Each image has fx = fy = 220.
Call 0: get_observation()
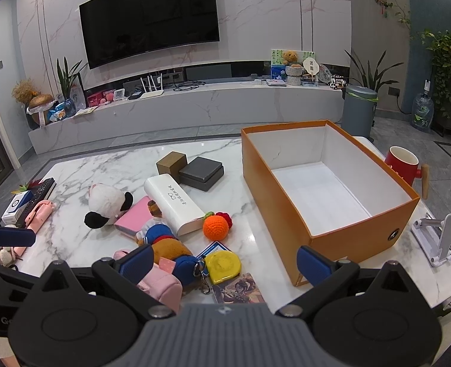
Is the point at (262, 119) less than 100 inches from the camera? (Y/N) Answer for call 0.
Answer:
Y
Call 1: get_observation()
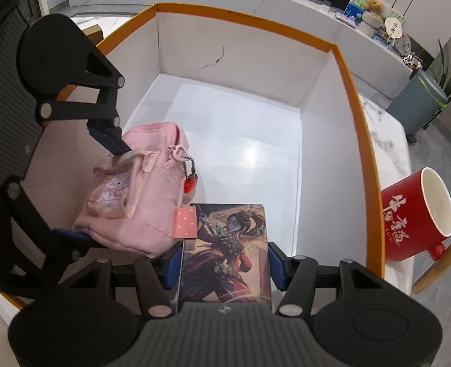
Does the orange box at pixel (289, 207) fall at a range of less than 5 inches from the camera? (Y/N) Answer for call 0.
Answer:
N
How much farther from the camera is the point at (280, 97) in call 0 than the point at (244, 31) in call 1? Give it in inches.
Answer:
54.8 inches
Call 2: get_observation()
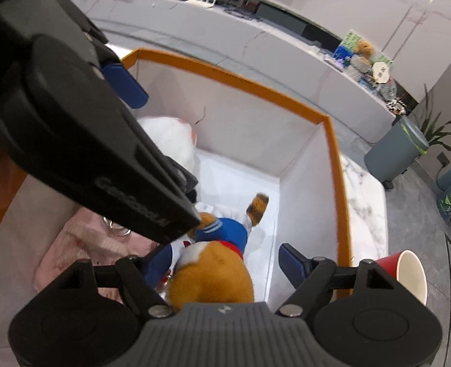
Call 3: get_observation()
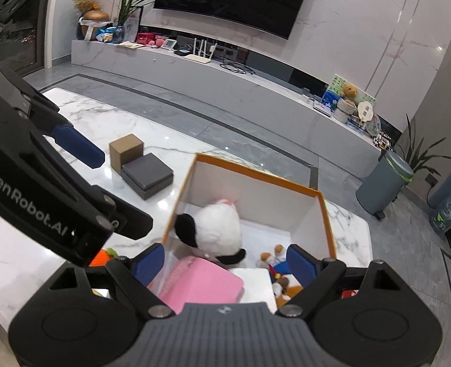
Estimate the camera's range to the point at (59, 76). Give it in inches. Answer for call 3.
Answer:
60.4 inches
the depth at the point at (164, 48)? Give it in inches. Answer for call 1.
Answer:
9.4 inches
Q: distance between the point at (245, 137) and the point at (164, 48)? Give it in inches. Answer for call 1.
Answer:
6.2 inches
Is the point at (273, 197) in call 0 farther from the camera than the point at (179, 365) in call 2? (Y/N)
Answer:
Y
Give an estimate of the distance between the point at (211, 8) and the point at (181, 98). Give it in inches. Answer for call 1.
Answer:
4.7 inches
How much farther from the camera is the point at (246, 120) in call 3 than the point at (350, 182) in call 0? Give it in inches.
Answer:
46.1 inches
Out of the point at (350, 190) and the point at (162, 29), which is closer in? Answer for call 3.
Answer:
The point at (350, 190)
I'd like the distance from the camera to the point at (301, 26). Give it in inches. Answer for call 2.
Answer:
48.9 inches
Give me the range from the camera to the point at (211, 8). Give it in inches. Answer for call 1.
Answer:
7.6 inches
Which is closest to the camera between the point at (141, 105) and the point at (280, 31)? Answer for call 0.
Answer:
The point at (280, 31)
